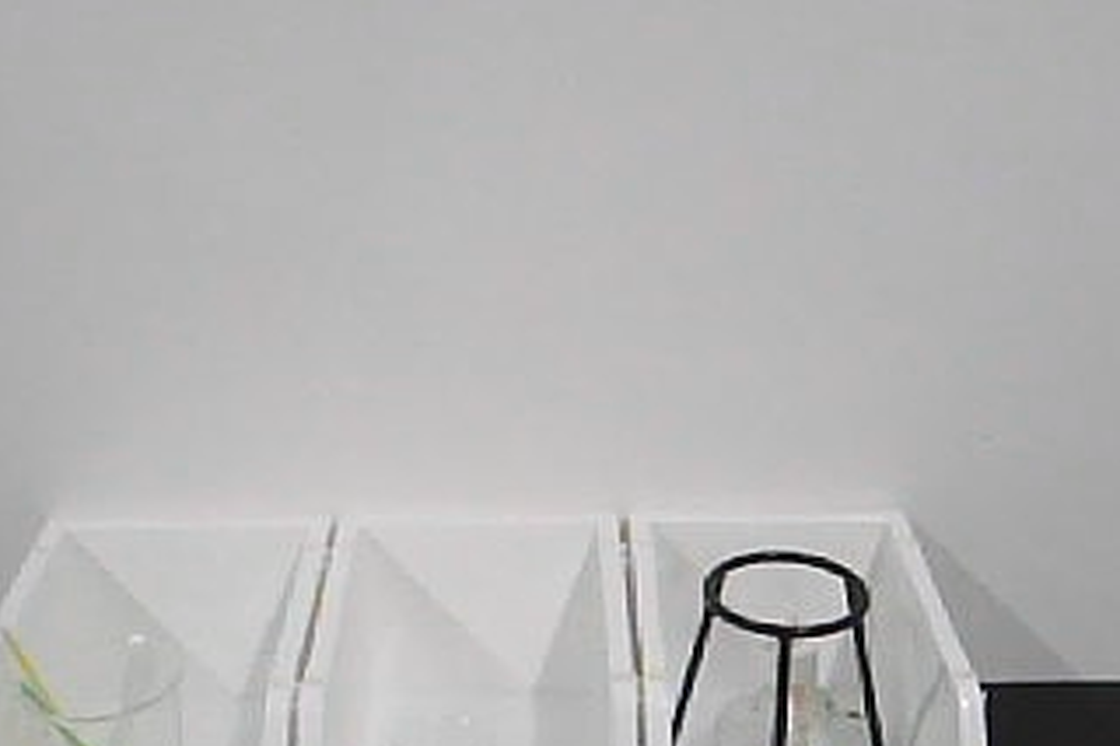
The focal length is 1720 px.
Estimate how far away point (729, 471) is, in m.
0.942
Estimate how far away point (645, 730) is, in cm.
78.2
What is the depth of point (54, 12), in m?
0.837
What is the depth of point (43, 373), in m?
0.906
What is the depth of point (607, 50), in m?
0.849
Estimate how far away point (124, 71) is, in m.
0.848
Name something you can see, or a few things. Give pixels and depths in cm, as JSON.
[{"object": "black wire tripod stand", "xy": [789, 597], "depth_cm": 95.7}, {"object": "large clear glass beaker", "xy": [117, 716], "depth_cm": 96.0}]
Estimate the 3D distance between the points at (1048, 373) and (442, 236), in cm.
33.0
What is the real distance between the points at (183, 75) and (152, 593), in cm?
28.1
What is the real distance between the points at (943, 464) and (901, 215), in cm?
14.1
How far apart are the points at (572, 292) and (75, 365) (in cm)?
26.4
